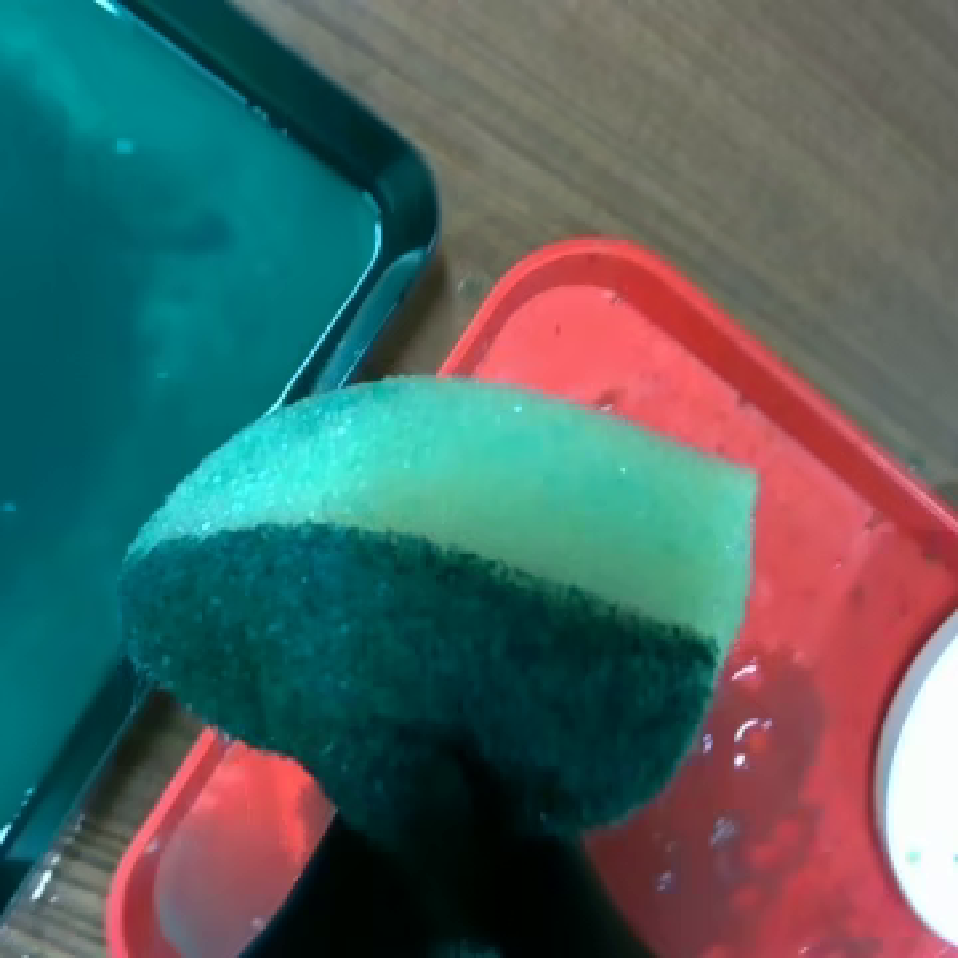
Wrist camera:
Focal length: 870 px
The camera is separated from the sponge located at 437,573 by 70 millimetres.
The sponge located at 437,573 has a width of 52 millimetres.
